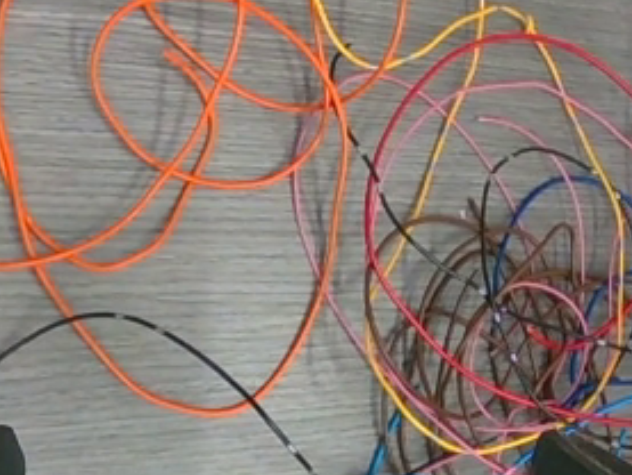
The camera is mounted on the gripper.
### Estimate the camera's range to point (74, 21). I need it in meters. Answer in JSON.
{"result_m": 0.260}

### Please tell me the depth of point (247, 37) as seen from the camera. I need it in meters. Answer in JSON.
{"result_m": 0.284}

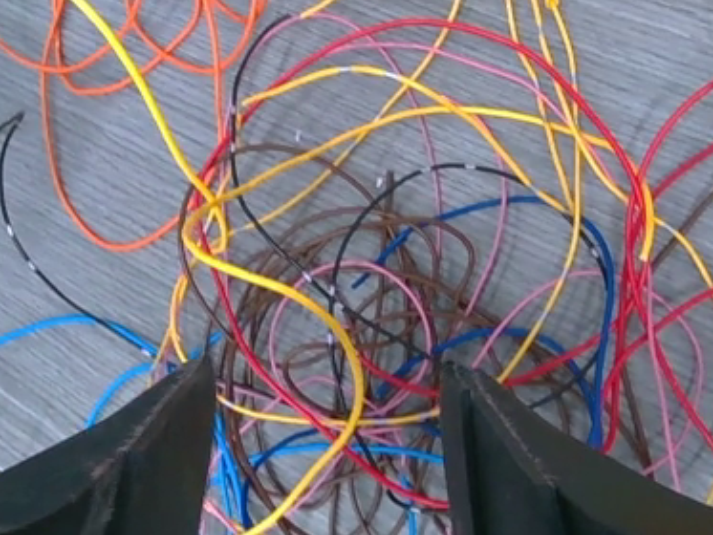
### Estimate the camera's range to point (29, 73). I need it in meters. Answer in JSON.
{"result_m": 0.303}

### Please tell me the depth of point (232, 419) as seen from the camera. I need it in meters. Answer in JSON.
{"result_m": 0.262}

